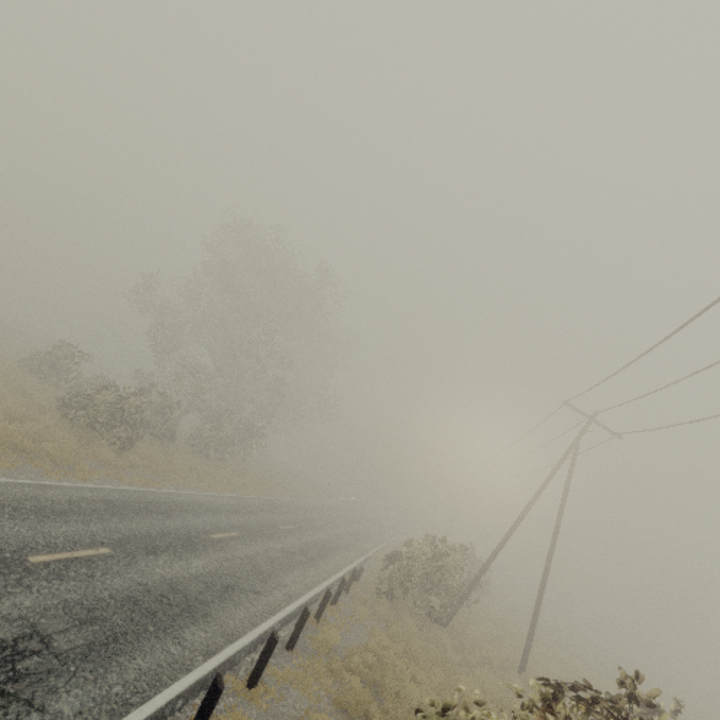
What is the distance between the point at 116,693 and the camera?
21.2 ft

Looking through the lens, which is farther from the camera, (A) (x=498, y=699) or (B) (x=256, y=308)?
(B) (x=256, y=308)

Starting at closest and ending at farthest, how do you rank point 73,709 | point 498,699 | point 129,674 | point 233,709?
point 73,709 < point 129,674 < point 233,709 < point 498,699

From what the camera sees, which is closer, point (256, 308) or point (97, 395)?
point (97, 395)

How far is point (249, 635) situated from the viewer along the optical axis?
1031cm

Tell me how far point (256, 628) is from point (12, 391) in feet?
57.4

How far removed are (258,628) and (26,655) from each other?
5.66 metres

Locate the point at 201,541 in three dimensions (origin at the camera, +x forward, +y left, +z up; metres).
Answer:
(14.33, 4.96, -5.66)

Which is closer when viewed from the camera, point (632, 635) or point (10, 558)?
point (10, 558)

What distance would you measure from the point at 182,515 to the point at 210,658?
8.15m

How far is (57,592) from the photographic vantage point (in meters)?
7.85

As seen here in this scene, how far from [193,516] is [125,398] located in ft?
26.6

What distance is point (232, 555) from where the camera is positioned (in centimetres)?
1456

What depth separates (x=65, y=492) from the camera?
12.6m

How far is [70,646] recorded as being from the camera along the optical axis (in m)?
6.79

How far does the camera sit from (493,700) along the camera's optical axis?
49.5 feet

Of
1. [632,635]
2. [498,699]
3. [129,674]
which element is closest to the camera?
[129,674]

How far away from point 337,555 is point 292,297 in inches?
843

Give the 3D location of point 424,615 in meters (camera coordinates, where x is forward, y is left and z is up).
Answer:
(19.70, -2.68, -10.80)
